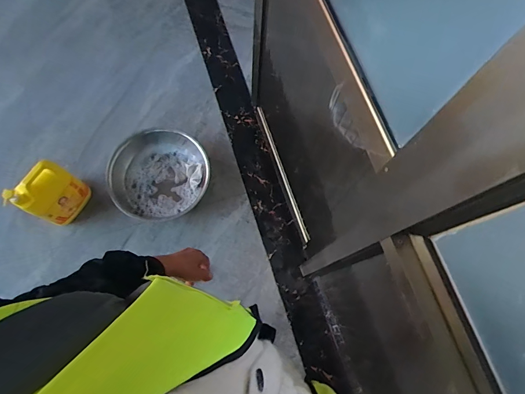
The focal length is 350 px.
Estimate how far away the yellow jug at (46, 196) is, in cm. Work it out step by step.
Endpoints: (4, 189), (75, 218)
Physical span ≈ 30.3 cm
Span in pixels = √((75 - 4)² + (218 - 189)²) = 77 px
Distance = focal length · physical span / span in pixels = 350 · 30.3 / 77 = 137.7 cm
